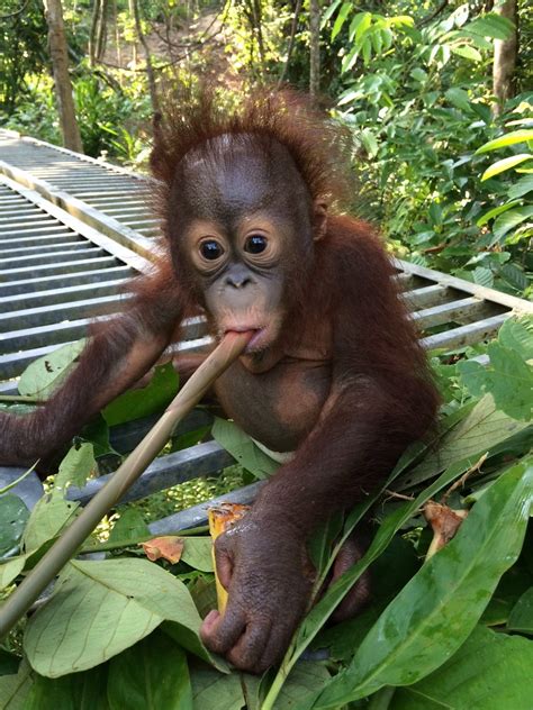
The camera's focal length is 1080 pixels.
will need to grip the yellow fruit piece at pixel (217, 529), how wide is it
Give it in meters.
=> 0.025 m
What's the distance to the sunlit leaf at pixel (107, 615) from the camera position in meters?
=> 0.693 m
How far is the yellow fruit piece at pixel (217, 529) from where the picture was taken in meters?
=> 0.789 m
